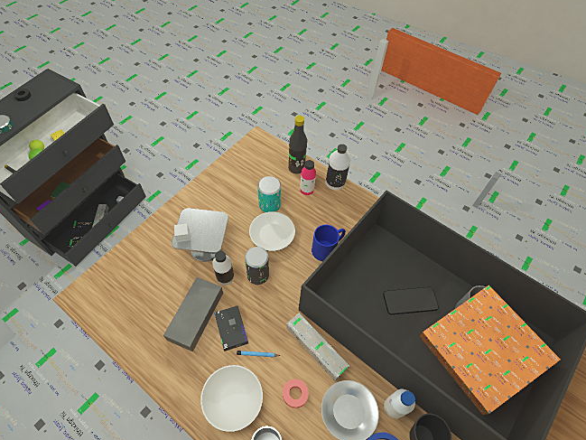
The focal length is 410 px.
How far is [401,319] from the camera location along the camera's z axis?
3.809ft

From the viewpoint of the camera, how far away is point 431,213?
245.9 centimetres

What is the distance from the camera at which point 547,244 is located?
2370 millimetres

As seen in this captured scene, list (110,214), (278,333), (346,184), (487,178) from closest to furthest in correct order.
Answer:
(278,333), (346,184), (110,214), (487,178)

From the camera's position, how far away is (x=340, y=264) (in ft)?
4.101

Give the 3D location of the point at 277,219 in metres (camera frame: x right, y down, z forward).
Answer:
(-0.052, -0.002, 1.321)

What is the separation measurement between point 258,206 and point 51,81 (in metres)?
1.303

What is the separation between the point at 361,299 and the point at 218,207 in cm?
55.1

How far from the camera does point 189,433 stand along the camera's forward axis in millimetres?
982

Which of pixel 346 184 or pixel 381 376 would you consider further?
pixel 346 184

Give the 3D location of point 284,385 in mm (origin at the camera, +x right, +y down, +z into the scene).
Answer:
(-22, 423, 1035)

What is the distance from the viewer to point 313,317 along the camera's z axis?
44.17 inches

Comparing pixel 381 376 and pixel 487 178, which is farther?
pixel 487 178

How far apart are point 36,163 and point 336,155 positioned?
4.137 ft

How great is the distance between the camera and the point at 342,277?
4.019 feet

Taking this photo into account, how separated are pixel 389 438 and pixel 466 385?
0.726 ft

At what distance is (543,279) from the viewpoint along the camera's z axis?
2244mm
